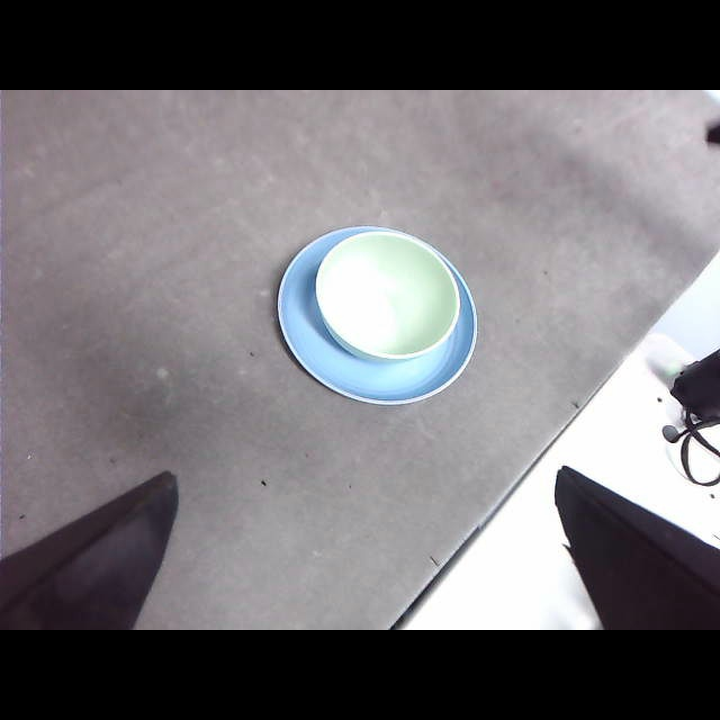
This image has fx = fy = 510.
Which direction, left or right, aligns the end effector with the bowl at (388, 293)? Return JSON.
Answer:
{"value": "right"}
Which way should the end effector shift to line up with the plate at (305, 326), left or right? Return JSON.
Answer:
{"value": "left"}
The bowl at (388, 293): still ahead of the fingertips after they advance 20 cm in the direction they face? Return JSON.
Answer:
{"value": true}
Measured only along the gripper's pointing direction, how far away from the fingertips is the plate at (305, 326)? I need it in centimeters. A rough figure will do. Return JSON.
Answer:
{"value_cm": 38}
